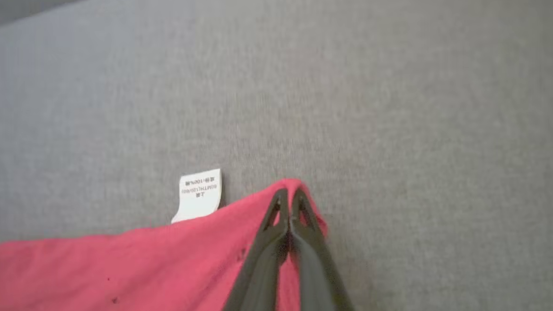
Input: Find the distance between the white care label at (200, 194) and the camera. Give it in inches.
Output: 5.4 in
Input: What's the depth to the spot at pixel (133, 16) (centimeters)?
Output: 19.9 cm
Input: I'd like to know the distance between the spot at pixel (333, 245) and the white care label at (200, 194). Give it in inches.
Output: 3.2 in
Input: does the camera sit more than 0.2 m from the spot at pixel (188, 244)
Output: no
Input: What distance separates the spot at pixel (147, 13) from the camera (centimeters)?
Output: 19.8 cm
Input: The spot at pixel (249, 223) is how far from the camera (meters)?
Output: 0.126 m
